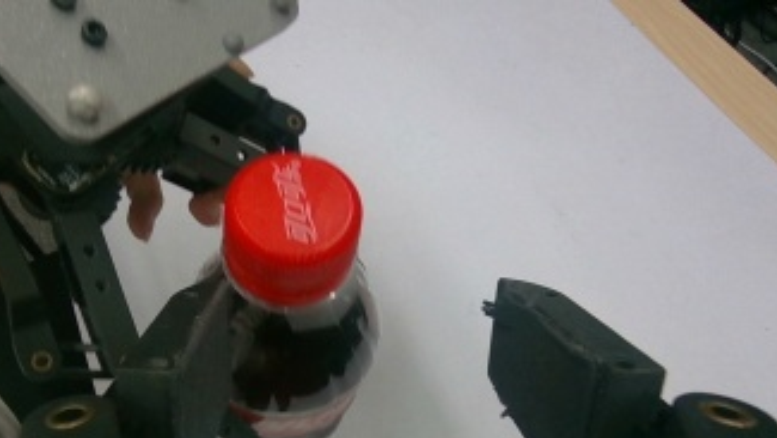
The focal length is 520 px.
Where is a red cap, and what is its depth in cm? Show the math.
Location: (292, 202)
Edge pixels: (288, 305), (297, 155)
Span in the image = √((297 - 288)² + (305 - 155)²) = 150 px
True span ≈ 3.5 cm
Depth = focal length × true span / span in the image = 520 × 3.5 / 150 = 12.1 cm
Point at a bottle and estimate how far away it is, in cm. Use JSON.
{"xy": [302, 317], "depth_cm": 12.9}
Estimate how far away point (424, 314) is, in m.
0.314
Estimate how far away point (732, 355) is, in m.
0.310
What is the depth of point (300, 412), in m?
0.150
